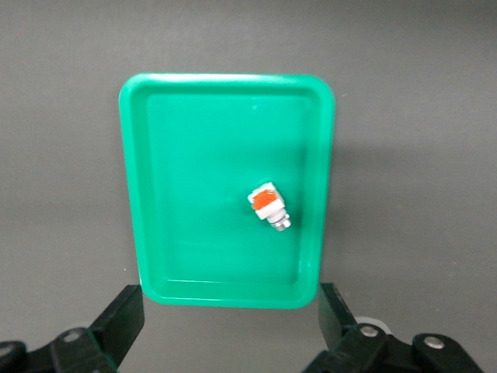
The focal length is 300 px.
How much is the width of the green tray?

26.5cm

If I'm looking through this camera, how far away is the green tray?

40.6cm

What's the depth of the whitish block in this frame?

39.9cm

